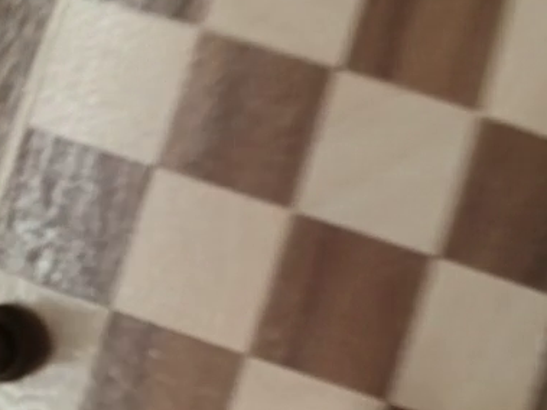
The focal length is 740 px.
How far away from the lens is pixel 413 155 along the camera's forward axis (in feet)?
0.483

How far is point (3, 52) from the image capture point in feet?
0.505

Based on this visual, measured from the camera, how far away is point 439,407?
0.143 meters

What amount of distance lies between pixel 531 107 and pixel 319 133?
0.044 metres

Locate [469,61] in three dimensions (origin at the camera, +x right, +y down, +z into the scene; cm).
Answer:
(4.0, -3.0, 14.8)

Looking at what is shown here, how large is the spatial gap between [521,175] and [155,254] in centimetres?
7.6

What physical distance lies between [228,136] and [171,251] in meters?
0.026

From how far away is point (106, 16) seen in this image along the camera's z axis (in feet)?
0.503

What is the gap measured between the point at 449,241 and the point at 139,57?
7.4cm

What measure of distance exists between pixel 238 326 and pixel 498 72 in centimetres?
7.4

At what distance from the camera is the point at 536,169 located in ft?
0.478

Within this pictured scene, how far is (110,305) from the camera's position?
0.486ft

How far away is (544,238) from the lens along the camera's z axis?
0.473ft

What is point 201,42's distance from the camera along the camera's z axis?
0.152 meters

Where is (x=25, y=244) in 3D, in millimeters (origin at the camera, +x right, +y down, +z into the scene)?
(-52, 8, 150)

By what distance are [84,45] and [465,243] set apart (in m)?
0.089

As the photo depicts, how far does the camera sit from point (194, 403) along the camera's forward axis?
0.477 ft

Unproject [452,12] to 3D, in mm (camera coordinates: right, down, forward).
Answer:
(37, -40, 149)
